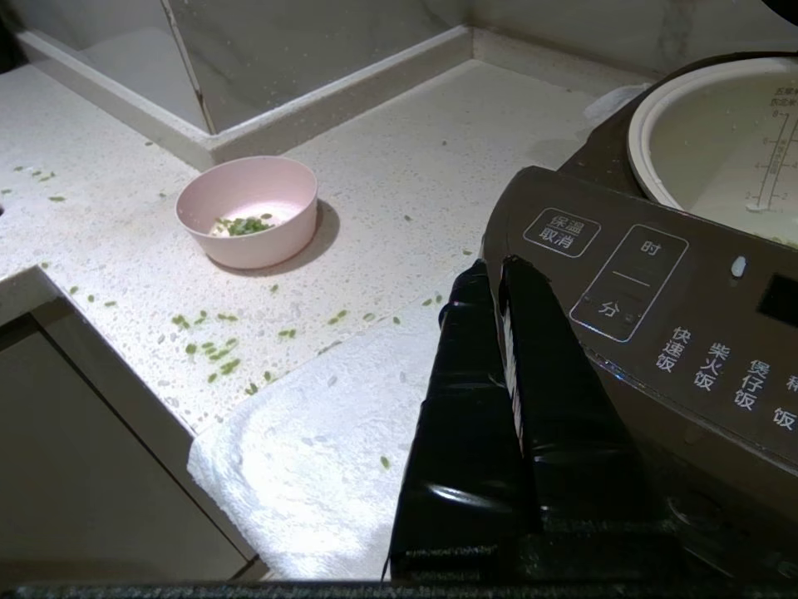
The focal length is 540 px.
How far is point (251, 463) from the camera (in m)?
0.33
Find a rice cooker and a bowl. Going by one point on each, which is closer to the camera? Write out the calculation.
Rice cooker: pixel (793, 348), depth: about 14.1 cm
Bowl: pixel (261, 188), depth: about 50.2 cm
Compare the depths: 14.1 < 50.2
Answer: rice cooker
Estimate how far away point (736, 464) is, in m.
0.13
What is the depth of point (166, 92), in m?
0.54
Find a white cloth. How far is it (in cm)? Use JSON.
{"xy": [287, 467], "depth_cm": 32.2}
